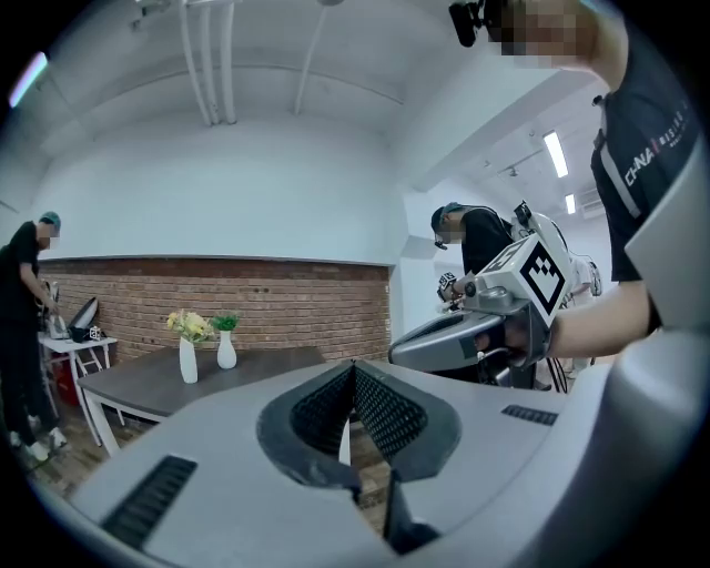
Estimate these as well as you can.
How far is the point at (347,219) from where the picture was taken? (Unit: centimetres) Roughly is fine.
It's about 135 cm away.
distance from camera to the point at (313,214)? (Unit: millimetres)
About 1243 mm.
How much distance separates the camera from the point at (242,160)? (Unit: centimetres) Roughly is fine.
The depth is 107 cm.
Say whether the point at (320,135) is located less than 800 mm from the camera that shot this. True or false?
False.
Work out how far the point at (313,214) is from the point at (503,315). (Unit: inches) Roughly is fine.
roughly 53 in
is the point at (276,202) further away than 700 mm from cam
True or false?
True.
